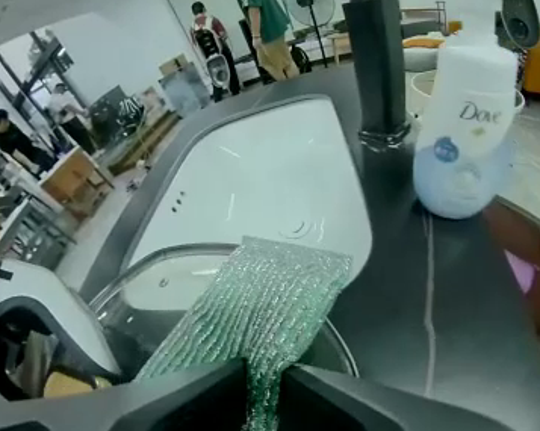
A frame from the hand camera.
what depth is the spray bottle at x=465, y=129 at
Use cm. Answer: approximately 10.7cm
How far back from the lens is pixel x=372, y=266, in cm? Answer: approximately 15.7cm
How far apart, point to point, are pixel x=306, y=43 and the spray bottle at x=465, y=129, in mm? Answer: approximately 4042mm
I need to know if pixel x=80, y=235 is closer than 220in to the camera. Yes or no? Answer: yes
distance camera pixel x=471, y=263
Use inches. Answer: approximately 5.1in
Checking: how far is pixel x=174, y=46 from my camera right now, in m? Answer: approximately 3.374m
